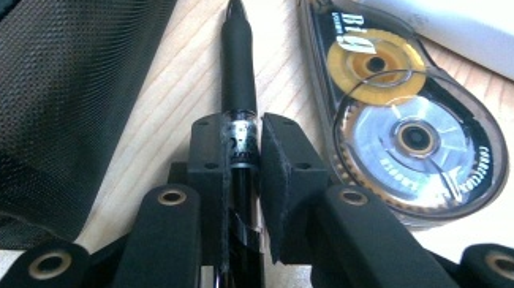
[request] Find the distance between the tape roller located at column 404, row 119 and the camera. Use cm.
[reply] 10.2 cm
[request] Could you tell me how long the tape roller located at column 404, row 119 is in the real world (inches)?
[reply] 3.3 in
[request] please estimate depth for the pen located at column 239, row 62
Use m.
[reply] 0.108 m
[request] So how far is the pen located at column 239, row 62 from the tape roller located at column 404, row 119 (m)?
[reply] 0.052 m
